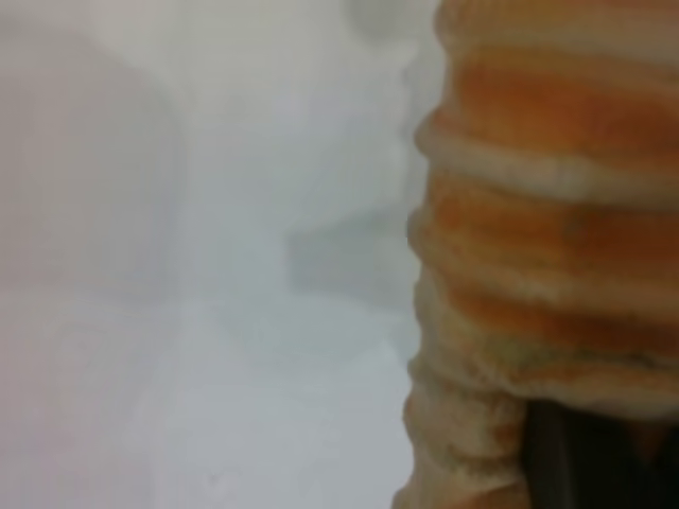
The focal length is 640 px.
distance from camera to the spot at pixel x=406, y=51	19.3 centimetres.
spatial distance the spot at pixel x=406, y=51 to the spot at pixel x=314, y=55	2.8 centimetres.
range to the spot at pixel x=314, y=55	19.4 centimetres.
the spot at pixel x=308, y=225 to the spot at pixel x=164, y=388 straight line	8.0 centimetres.
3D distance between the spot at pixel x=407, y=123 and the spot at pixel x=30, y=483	19.2 centimetres.
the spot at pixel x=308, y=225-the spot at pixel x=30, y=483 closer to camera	The spot at pixel x=308, y=225.
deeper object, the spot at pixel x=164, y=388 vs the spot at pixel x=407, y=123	The spot at pixel x=164, y=388.
